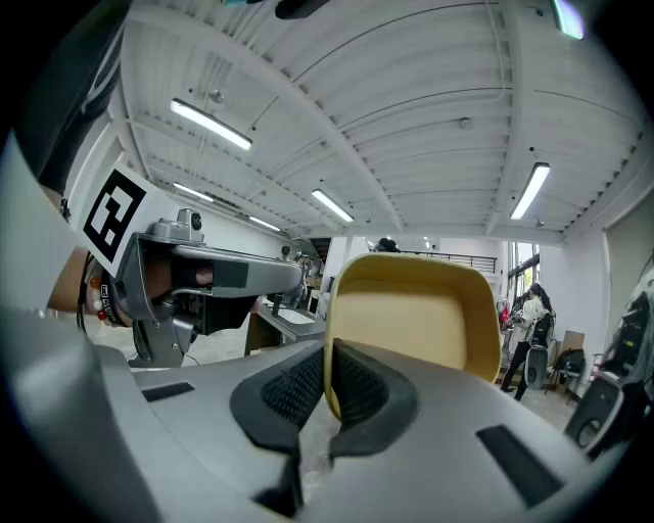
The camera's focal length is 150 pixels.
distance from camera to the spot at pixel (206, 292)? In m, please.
Approximately 0.099 metres.
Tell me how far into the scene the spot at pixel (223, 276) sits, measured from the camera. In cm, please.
Somewhere near 10.3 centimetres.
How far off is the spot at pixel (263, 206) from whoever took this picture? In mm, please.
The spot at pixel (263, 206) sits about 5085 millimetres away.
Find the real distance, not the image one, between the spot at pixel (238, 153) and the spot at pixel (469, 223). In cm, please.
About 550.3 centimetres.
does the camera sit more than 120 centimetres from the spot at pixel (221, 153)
yes
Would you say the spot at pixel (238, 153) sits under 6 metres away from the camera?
yes
